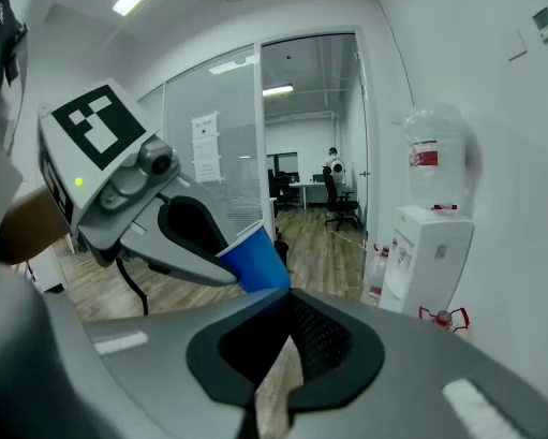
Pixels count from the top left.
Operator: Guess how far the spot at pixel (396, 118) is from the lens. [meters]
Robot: 0.9 meters
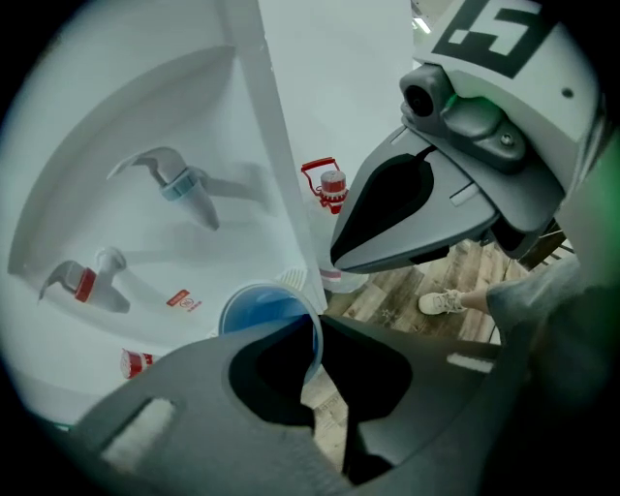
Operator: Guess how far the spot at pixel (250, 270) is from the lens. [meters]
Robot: 0.2 meters
